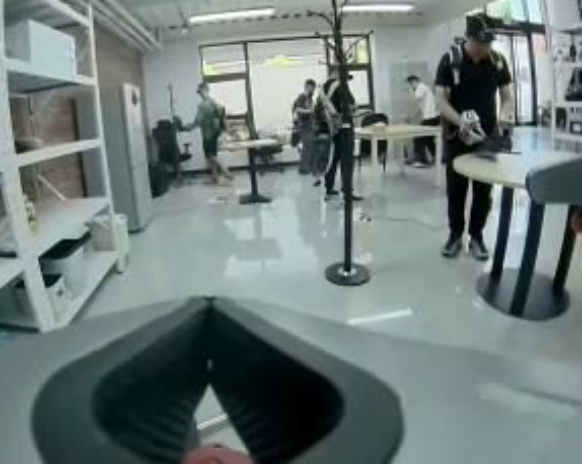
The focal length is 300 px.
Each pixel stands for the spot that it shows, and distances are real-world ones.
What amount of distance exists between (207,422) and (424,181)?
392.3 cm

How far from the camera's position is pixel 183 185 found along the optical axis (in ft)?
15.087

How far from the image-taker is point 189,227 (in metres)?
2.838

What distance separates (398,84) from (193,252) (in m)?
4.617

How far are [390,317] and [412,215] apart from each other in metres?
1.558

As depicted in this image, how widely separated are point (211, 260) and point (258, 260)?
13.54 inches

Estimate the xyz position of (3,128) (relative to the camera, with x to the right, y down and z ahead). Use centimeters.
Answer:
(-101.7, -32.7, 74.2)

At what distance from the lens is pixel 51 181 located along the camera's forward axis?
1.934 metres

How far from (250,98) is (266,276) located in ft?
11.752

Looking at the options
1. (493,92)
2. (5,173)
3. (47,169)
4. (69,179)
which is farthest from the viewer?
(69,179)

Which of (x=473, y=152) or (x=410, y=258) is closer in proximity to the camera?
(x=473, y=152)

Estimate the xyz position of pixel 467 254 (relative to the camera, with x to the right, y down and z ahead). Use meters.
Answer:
(1.233, 0.189, 2.151)

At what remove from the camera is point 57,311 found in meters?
1.154

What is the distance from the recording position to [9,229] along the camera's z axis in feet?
2.880

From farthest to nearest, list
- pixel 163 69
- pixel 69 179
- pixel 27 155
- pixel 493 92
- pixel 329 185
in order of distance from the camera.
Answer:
pixel 163 69
pixel 329 185
pixel 69 179
pixel 493 92
pixel 27 155

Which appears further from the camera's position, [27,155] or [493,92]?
[493,92]

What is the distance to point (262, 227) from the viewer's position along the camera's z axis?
2830mm

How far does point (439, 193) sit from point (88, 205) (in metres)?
3.530

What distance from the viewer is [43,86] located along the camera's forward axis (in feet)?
4.363

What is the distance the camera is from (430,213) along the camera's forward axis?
2.939 meters

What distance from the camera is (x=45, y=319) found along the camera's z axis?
103.9cm

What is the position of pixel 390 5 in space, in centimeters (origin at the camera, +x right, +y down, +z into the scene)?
(158.3, -307.4, 363.2)

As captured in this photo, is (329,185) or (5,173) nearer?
(5,173)
